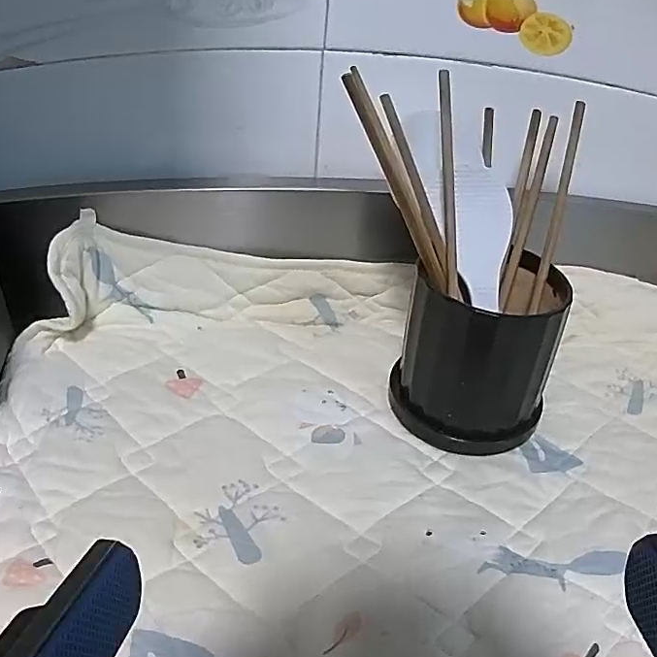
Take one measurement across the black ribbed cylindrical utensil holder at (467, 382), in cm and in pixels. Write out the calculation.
Physical size ≈ 9.6 cm
Edge pixels: (405, 333), (548, 371)
Size in the image = sqrt((548 - 405)^2 + (371 - 333)^2) = 148 px
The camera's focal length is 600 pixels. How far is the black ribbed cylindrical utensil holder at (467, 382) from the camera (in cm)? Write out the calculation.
Distance from the camera = focal length * physical size / size in the image = 600 * 9.6 / 148 = 38.9 cm
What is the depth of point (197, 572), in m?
0.303
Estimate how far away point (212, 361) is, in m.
0.446
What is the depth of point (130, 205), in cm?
43.5
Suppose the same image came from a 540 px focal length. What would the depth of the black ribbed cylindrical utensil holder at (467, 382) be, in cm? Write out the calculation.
Distance from the camera = focal length * physical size / size in the image = 540 * 9.6 / 148 = 35.0 cm
